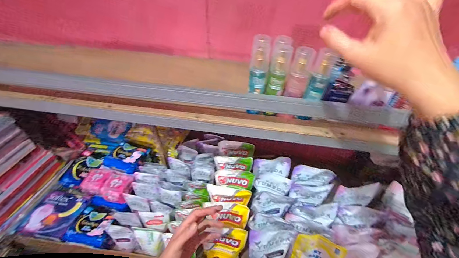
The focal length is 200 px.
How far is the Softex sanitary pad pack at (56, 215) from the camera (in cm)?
64.8
